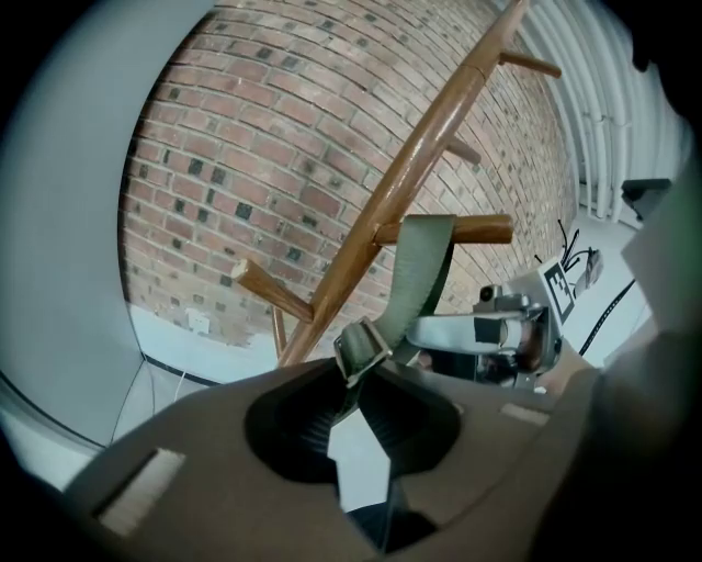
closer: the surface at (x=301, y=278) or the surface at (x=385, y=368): the surface at (x=385, y=368)
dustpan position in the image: not found
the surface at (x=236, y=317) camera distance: 20.9 inches
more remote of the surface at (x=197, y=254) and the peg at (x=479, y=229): the surface at (x=197, y=254)
